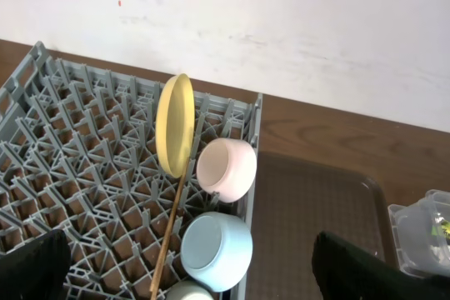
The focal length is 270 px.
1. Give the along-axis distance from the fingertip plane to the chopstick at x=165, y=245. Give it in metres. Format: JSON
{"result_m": 0.268}
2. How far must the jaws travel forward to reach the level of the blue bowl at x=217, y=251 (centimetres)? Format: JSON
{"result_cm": 20.8}
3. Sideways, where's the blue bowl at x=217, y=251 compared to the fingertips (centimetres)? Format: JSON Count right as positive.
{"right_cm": 4.2}
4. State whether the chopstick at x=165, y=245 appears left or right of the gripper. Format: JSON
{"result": "left"}
